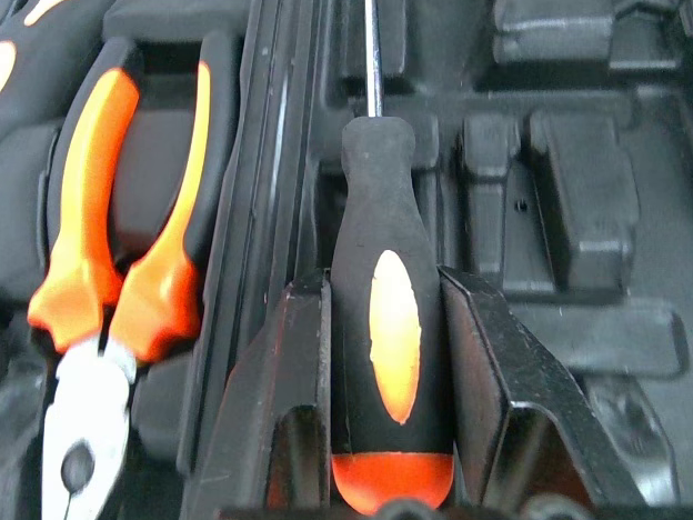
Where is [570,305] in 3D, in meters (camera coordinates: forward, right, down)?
(0.114, 0.058, 0.012)

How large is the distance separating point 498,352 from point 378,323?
21 millimetres

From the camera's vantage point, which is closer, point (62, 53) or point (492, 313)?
point (492, 313)

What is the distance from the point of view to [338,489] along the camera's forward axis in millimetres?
75

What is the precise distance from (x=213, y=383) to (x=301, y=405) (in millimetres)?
52

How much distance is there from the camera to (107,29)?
148 millimetres

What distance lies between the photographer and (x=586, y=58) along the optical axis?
5.13 inches

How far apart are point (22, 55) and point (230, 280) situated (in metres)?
0.109

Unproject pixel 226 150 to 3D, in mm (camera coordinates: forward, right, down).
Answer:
(124, -34, -31)

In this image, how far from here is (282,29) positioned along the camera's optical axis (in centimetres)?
13.5

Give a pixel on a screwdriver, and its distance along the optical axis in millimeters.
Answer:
(389, 315), 78 millimeters

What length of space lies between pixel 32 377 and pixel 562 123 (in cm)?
15.6

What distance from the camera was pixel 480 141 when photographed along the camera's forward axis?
12.0cm

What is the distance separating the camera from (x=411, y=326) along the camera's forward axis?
3.04 inches

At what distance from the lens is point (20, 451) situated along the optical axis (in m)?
0.107

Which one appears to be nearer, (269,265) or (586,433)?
(586,433)

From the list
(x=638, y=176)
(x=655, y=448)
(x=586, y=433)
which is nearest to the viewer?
(x=586, y=433)

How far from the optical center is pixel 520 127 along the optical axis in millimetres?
124
